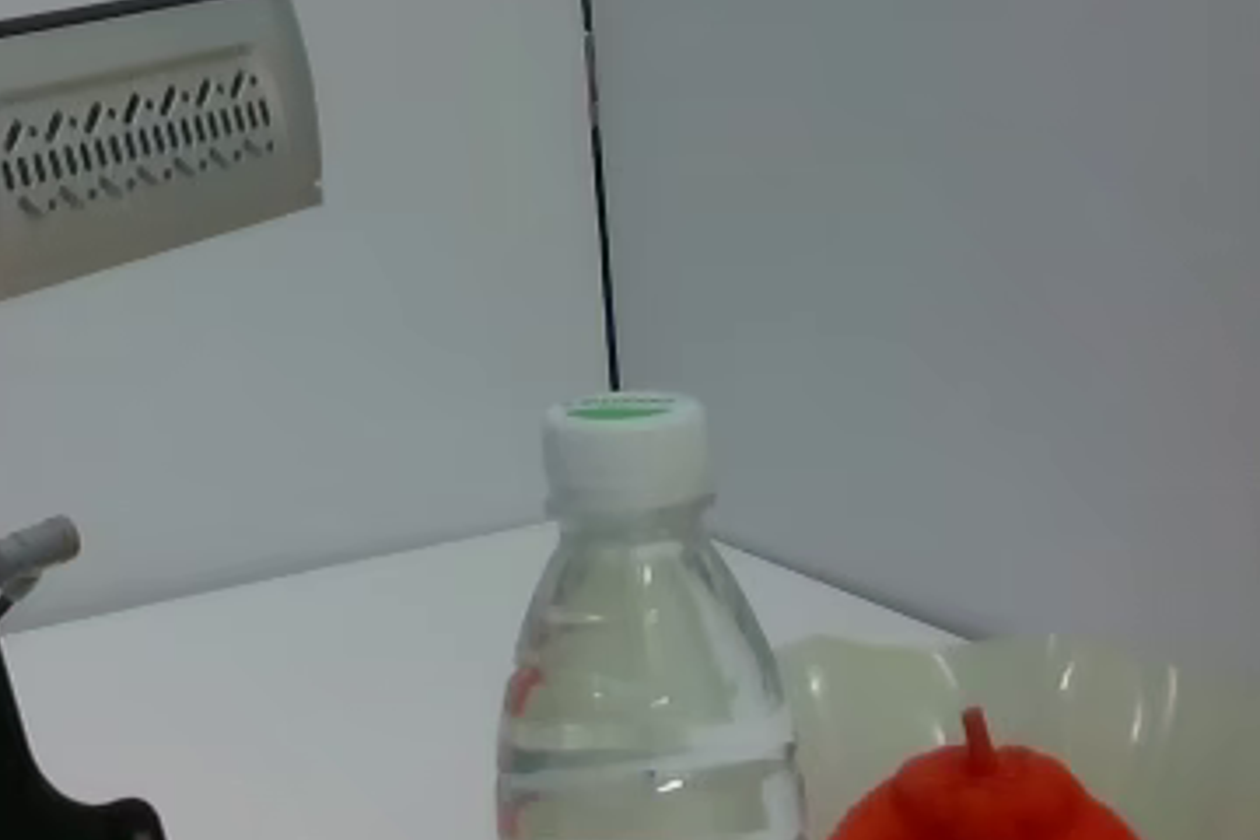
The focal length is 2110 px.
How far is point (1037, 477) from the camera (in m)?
0.762
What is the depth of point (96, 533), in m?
0.914
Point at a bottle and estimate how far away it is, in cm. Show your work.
Position in the image: (638, 754)
Edges: (505, 694), (785, 694)
Size in pixels = 785 - 505 = 280 px
Real size ≈ 5.4 cm
Distance from the camera = focal length × real size / size in pixels = 2110 × 5.4 / 280 = 40.7 cm
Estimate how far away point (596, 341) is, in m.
1.009
